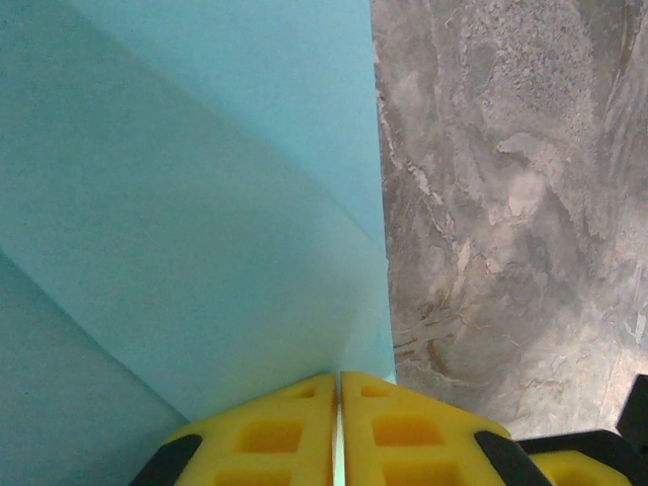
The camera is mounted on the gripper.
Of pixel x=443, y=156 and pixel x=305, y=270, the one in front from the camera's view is pixel x=305, y=270.
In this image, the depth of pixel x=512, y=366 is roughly 158 mm.
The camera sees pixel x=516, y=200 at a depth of 129 mm.
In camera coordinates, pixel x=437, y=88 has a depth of 94 mm.
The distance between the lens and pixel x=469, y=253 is 119 mm.
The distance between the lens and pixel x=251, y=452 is 68 mm.
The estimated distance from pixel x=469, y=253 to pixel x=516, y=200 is 28 mm.
